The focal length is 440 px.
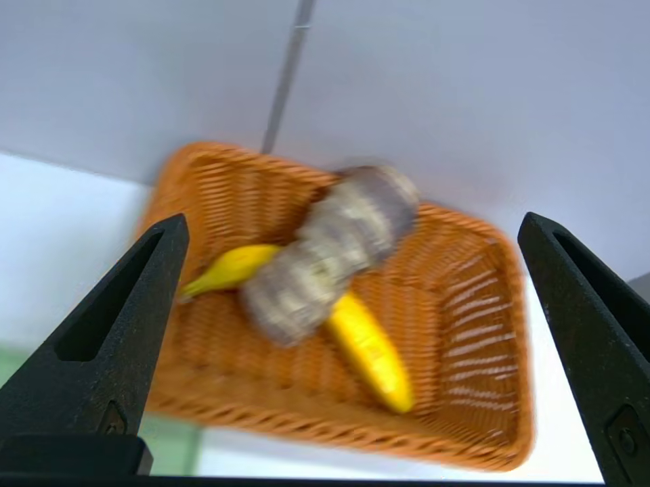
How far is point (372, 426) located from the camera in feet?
0.922

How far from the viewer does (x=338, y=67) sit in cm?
27.0

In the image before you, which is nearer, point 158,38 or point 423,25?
point 423,25

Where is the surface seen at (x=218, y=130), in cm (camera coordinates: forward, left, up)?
(32.9, 8.0, 8.5)

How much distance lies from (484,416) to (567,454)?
0.436 ft

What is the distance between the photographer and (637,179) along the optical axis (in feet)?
1.110

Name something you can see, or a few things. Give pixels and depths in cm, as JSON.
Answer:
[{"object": "green tray", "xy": [168, 439], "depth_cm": 30.9}, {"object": "orange woven basket", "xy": [518, 405], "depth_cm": 31.0}, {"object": "yellow banana", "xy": [370, 352], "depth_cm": 33.5}, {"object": "striped tan-and-purple bread loaf", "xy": [328, 258], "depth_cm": 30.7}]

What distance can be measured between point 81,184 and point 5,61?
4.68 inches

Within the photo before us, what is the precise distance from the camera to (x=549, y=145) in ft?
1.026

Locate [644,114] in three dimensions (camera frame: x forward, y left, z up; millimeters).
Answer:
(283, -204, 82)

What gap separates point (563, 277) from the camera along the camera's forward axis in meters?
0.099

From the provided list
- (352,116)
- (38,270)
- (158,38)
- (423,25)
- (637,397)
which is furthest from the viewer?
(38,270)

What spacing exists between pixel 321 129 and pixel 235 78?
0.070 meters

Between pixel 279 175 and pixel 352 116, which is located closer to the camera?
pixel 352 116

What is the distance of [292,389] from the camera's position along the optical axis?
0.339 meters

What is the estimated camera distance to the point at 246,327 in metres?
0.355

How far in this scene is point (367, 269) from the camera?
1.057 feet

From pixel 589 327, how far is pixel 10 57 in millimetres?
355
